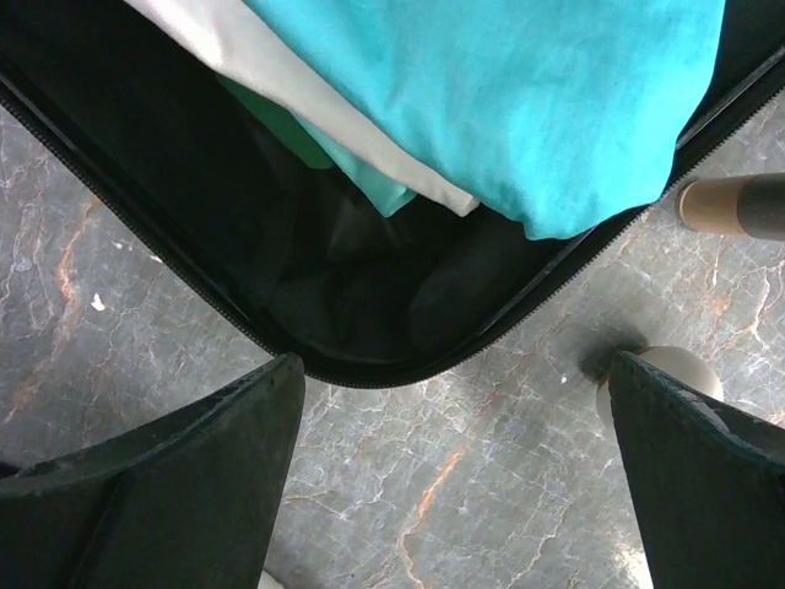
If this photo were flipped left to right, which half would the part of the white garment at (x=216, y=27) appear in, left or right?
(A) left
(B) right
B
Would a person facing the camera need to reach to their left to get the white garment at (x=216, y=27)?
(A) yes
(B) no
B
